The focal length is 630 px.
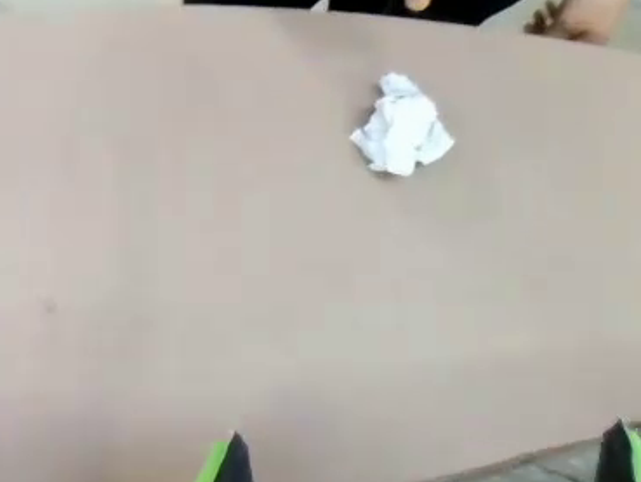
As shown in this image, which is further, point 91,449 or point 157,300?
point 157,300

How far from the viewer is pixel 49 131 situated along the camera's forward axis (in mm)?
317

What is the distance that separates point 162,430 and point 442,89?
260 mm

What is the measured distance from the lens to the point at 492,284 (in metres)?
0.363

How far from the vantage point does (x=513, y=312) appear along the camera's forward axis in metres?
0.363

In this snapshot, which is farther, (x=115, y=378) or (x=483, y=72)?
(x=483, y=72)

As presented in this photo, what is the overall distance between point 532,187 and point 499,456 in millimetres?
170

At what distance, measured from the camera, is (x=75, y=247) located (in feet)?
1.008

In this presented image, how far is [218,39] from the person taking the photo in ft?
1.164

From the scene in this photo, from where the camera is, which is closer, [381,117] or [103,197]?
[103,197]

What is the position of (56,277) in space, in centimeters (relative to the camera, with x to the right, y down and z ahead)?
(-13.4, 1.7, 30.1)

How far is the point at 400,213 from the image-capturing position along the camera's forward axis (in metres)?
0.358

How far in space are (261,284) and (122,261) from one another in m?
0.073

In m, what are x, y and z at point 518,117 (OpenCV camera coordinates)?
(0.129, -0.083, 0.398)

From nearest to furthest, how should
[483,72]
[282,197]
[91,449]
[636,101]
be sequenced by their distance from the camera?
1. [91,449]
2. [282,197]
3. [483,72]
4. [636,101]

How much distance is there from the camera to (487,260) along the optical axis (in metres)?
0.366

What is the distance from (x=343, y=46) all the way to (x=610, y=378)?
271mm

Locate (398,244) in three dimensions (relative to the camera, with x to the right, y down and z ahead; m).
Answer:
(0.044, 0.002, 0.353)

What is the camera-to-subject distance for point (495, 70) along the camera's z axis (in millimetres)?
402

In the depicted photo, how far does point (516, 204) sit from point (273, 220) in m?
0.154

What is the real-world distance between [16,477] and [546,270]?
32.5 cm

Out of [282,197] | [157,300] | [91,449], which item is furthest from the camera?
[282,197]

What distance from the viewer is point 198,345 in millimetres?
312
